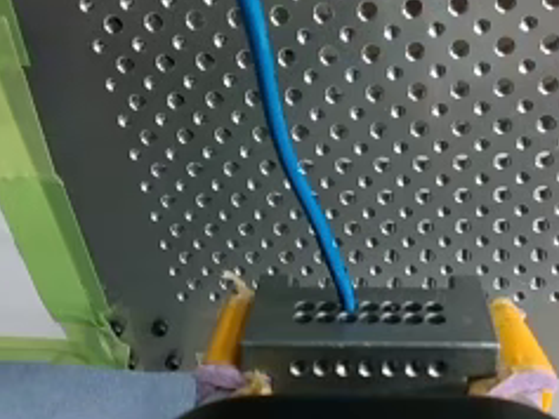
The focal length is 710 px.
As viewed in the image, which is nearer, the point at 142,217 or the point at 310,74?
the point at 310,74

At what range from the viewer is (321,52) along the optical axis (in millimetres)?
331

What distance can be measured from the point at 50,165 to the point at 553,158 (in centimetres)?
26.5

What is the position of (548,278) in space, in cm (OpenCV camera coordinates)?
(14.7, 3.8, 37.6)

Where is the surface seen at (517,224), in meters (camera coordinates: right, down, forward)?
(0.124, 0.008, 0.361)

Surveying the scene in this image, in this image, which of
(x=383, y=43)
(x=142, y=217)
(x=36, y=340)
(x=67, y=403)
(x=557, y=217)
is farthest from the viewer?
(x=67, y=403)

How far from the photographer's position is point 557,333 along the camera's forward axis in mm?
397

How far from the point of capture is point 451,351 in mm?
126

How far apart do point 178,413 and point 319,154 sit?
0.343 metres

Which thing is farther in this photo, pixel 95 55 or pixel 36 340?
pixel 36 340

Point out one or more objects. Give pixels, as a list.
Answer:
- grey perforated connector block [371, 351]
- blue cable [265, 90]

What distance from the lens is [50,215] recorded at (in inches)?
16.68

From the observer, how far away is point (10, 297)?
477mm

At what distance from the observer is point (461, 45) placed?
317mm

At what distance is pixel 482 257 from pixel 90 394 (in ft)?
1.258

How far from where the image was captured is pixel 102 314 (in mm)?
464

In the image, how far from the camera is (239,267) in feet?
1.373

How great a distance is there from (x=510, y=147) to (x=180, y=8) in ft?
0.553
